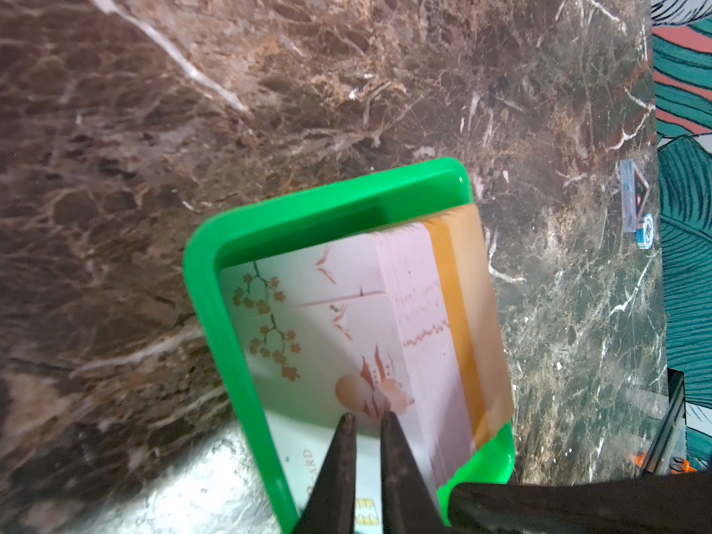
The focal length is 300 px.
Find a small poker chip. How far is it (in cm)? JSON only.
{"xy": [646, 225], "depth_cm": 34.8}
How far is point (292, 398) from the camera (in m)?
0.10
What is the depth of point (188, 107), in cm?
9.5
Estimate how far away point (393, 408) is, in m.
0.09
